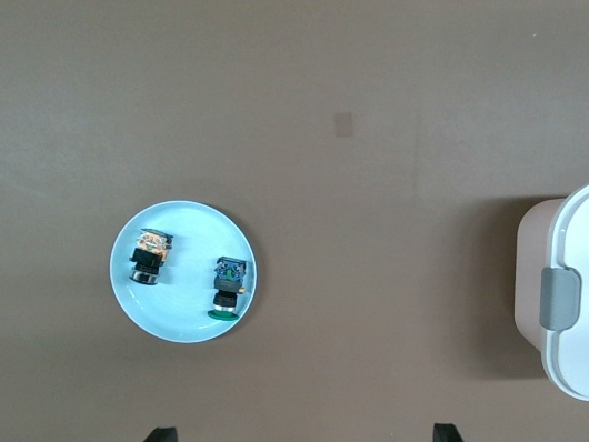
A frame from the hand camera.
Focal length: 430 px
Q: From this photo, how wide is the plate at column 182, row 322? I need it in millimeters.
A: Maybe 187 mm.
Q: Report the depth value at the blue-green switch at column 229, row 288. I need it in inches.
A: That's 21.3 in.
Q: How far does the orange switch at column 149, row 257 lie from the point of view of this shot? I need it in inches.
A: Estimated at 20.9 in.
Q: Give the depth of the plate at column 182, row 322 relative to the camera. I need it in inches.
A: Roughly 22.6 in from the viewpoint.
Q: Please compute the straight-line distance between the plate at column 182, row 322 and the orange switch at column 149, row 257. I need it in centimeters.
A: The distance is about 10.0 cm.
